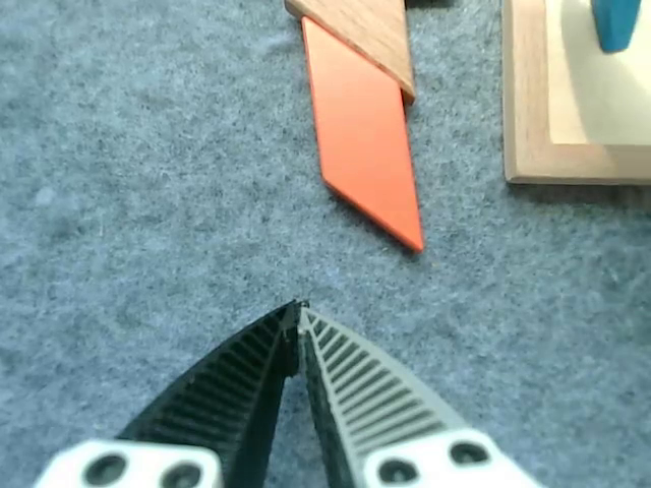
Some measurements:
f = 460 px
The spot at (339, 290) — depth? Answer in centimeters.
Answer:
Measured from the camera, the spot at (339, 290) is 13.4 centimeters away.
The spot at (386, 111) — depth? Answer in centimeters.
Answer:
Measured from the camera, the spot at (386, 111) is 12.9 centimeters away.
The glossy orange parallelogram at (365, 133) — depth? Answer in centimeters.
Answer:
Measured from the camera, the glossy orange parallelogram at (365, 133) is 12.8 centimeters away.
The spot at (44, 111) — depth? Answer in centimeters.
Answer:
Measured from the camera, the spot at (44, 111) is 13.8 centimeters away.
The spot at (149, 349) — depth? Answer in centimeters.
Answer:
Measured from the camera, the spot at (149, 349) is 13.4 centimeters away.
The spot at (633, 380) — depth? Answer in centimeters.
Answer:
Measured from the camera, the spot at (633, 380) is 13.1 centimeters away.
